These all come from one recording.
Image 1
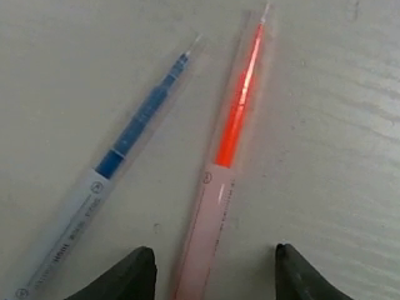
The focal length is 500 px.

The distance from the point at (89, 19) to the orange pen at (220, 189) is 7 cm.
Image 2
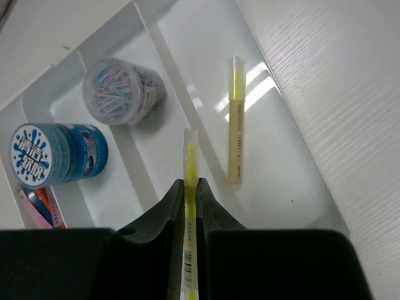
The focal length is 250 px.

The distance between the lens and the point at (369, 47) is 19 cm.
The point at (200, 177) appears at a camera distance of 25 cm.
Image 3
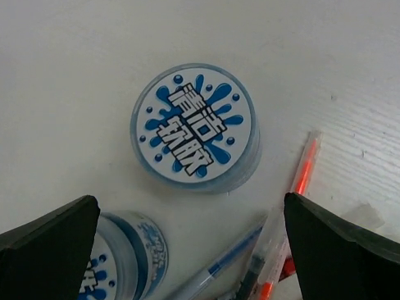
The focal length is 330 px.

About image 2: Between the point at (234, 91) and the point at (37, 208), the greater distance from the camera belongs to the point at (37, 208).
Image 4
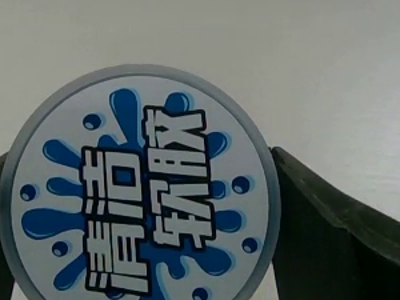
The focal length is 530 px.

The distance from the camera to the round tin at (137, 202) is 11 cm.
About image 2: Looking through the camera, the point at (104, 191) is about 29 cm away.
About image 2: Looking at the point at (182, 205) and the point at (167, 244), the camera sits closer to the point at (167, 244).
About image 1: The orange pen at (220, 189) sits 15 cm from the camera.
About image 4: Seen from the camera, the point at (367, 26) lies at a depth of 35 cm.
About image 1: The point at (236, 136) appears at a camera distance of 15 cm.
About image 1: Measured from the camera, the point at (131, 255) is 13 cm away.
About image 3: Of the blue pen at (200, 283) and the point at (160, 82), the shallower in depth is the point at (160, 82).
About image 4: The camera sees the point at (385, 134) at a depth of 33 cm.
